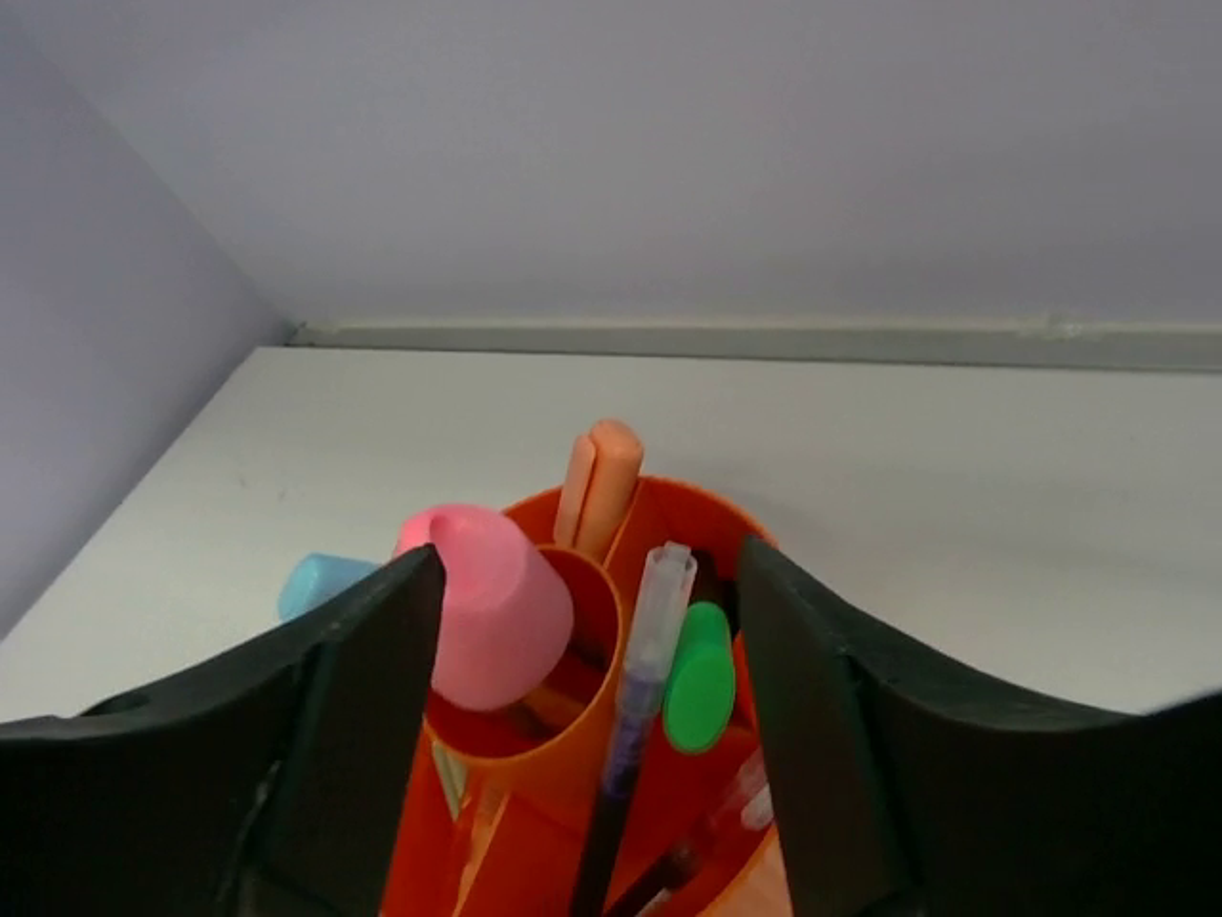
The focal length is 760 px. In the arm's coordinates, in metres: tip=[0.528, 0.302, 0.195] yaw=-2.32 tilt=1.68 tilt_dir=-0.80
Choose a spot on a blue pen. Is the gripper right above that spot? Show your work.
Blue pen: at (669, 574)
Spot straight below the gripper: (650, 650)
Gap right in the image ≈ 0.009 m
Gap up in the image ≈ 0.011 m
Image right, in the arm's axes = (cos(yaw), sin(yaw)) = (cos(-2.32), sin(-2.32)) = (-0.681, -0.732)
Image up, in the arm's axes = (-sin(yaw), cos(yaw)) = (0.732, -0.681)
Move = gap right * image right + gap up * image up = 0.009 * (-0.681, -0.732) + 0.011 * (0.732, -0.681) = (0.002, -0.014) m
Goal = tip + move = (0.528, 0.302) + (0.002, -0.014) = (0.530, 0.288) m
Length of the move = sqrt(0.002^2 + (-0.014)^2) = 0.014 m
Lined up (within 0.02 m)? 0.014 < 0.02, so yes
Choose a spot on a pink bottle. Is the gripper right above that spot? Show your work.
Pink bottle: at (506, 606)
Spot straight below the gripper: (650, 650)
Gap right in the image ≈ -0.028 m
Gap up in the image ≈ 0.008 m
Image right, in the arm's axes = (cos(yaw), sin(yaw)) = (cos(-2.32), sin(-2.32)) = (-0.681, -0.732)
Image up, in the arm's axes = (-sin(yaw), cos(yaw)) = (0.732, -0.681)
Move = gap right * image right + gap up * image up = -0.028 * (-0.681, -0.732) + 0.008 * (0.732, -0.681) = (0.025, 0.015) m
Goal = tip + move = (0.528, 0.302) + (0.025, 0.015) = (0.553, 0.317) m
Length of the move = sqrt(0.025^2 + 0.015^2) = 0.029 m
Lined up (within 0.02 m)? 0.029 >= 0.02, so no
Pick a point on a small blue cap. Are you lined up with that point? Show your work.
Small blue cap: at (319, 577)
Spot straight below the gripper: (650, 650)
Gap right in the image ≈ -0.098 m
Gap up in the image ≈ 0.042 m
Image right, in the arm's axes = (cos(yaw), sin(yaw)) = (cos(-2.32), sin(-2.32)) = (-0.681, -0.732)
Image up, in the arm's axes = (-sin(yaw), cos(yaw)) = (0.732, -0.681)
Move = gap right * image right + gap up * image up = -0.098 * (-0.681, -0.732) + 0.042 * (0.732, -0.681) = (0.097, 0.043) m
Goal = tip + move = (0.528, 0.302) + (0.097, 0.043) = (0.625, 0.345) m
Length of the move = sqrt(0.097^2 + 0.043^2) = 0.106 m
Lined up (within 0.02 m)? 0.106 >= 0.02, so no
